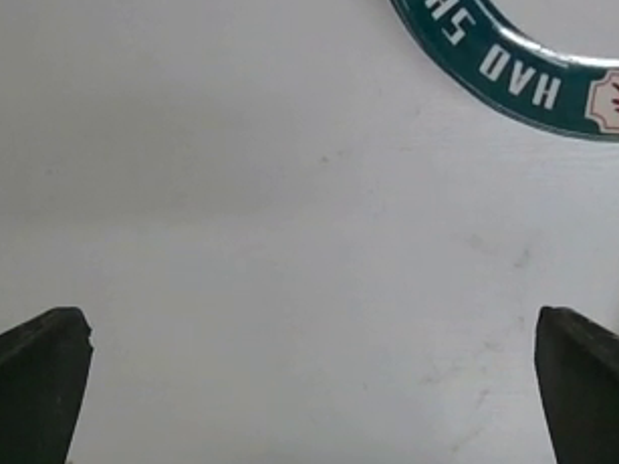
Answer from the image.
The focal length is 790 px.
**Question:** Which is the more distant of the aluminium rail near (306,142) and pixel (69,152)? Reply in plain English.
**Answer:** This image doesn't seem to have an aluminium rail in it.

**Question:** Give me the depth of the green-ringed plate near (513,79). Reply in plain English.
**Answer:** Measured from the camera, the green-ringed plate near (513,79) is 0.270 m away.

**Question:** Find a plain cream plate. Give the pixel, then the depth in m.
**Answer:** This photo doesn't show any plain cream plate.

